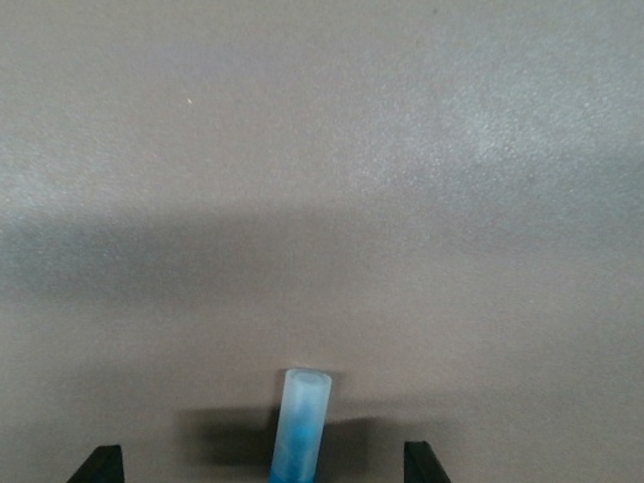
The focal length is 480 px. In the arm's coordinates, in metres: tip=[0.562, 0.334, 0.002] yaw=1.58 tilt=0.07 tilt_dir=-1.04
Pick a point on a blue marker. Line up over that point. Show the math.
Blue marker: at (305, 393)
Spot straight below the gripper: (266, 441)
Error right in the image ≈ 0.014 m
Error up in the image ≈ 0.022 m
Image right, in the arm's axes = (cos(yaw), sin(yaw)) = (cos(1.58), sin(1.58)) = (-0.009, 1.000)
Image up, in the arm's axes = (-sin(yaw), cos(yaw)) = (-1.000, -0.009)
Move = error right * image right + error up * image up = 0.014 * (-0.009, 1.000) + 0.022 * (-1.000, -0.009) = (-0.022, 0.014) m
Goal = tip + move = (0.562, 0.334) + (-0.022, 0.014) = (0.540, 0.348) m
Length of the move = sqrt((-0.022)^2 + 0.014^2) = 0.026 m
Already lined up (within 0.02 m)? 0.026 >= 0.02, so no
